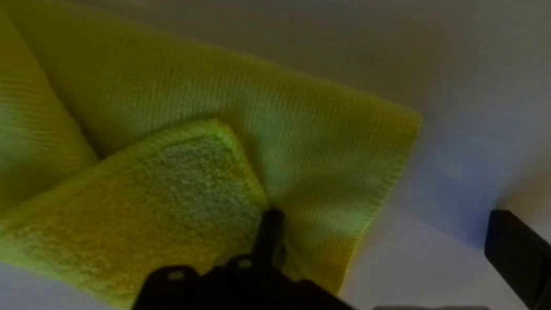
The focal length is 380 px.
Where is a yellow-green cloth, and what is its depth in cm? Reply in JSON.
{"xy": [302, 120], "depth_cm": 13.5}
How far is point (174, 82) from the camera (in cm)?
13.3
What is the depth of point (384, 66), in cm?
14.1
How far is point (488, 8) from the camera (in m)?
0.134
